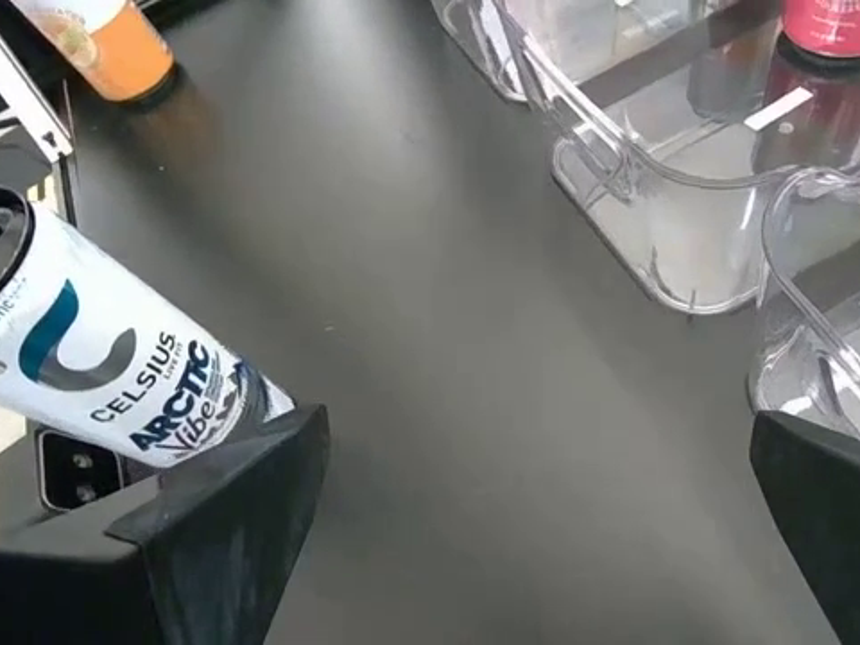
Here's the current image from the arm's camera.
Which way is the can at (45, 332) from the fingertips, left or right, and how far?
[a] right by 0.14 metres
[b] left by 0.14 metres
=> [b]
Looking down the gripper's axis, how far ahead of the tips is the can at (45, 332)?
[a] 0.06 metres
[b] 0.09 metres
=> [a]
